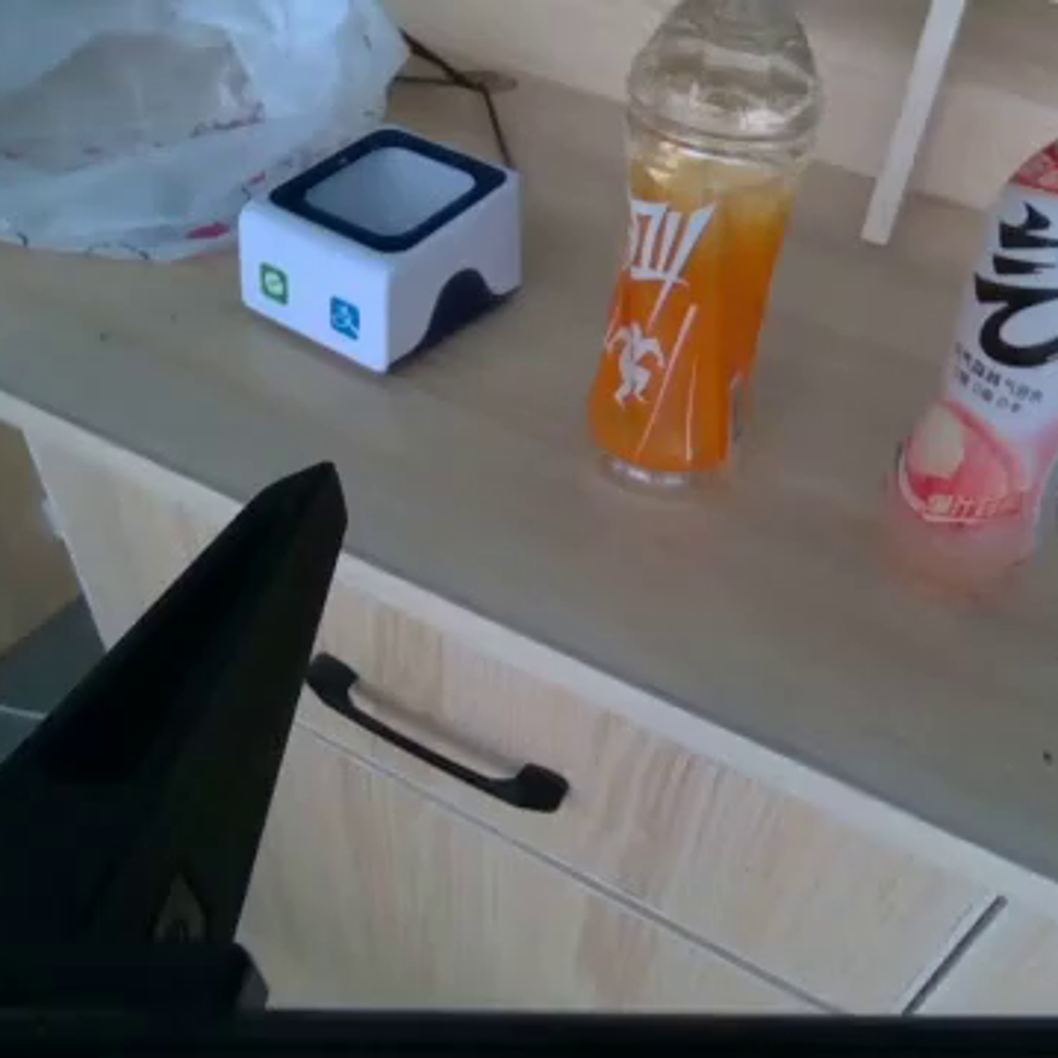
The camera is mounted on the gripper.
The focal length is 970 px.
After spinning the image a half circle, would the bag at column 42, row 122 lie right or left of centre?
right
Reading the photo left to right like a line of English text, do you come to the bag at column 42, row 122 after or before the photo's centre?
before
